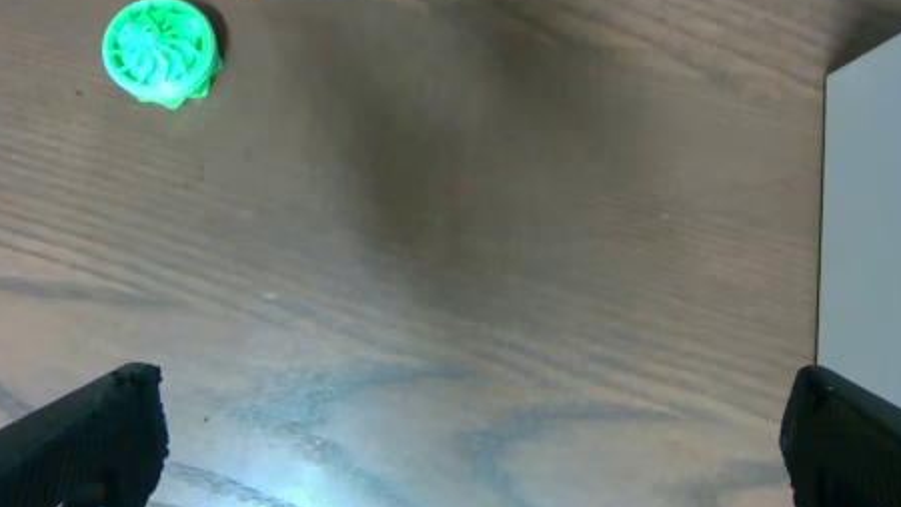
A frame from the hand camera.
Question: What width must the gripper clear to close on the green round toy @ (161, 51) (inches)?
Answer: 2.2 inches.

